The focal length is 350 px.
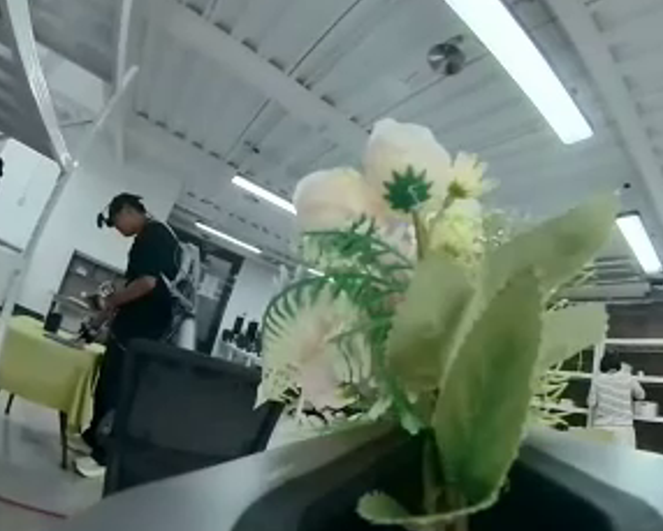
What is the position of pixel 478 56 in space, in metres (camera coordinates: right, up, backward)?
(0.816, 1.269, -1.759)

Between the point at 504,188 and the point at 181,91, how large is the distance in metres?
3.182

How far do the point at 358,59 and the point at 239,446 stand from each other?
226.1cm

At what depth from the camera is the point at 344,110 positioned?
2.714 metres

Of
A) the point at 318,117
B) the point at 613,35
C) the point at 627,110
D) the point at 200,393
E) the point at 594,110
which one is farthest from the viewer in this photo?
the point at 318,117

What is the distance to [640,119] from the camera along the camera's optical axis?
155.3cm

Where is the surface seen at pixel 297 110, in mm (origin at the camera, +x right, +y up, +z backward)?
(-299, 1195, -2648)

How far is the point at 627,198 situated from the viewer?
228.9 cm

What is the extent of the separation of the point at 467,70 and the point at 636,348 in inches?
145.61

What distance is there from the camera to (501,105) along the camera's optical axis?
6.657 ft

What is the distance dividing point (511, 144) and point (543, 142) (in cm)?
26.0

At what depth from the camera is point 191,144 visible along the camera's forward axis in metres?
4.089

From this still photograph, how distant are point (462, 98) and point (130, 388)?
2.379 m

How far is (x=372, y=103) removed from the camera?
2527 mm

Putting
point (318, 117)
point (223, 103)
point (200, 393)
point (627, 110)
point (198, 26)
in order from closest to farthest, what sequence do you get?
point (200, 393) → point (627, 110) → point (198, 26) → point (318, 117) → point (223, 103)

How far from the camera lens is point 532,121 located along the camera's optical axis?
2044mm

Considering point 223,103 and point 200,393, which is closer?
point 200,393

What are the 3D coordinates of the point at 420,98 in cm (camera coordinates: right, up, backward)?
(58.8, 120.2, -228.6)

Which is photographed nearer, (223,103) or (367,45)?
(367,45)

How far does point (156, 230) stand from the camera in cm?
206.7

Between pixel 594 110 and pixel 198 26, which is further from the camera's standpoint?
pixel 198 26

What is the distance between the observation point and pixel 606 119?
170.9 cm

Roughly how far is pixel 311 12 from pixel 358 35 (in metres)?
0.324
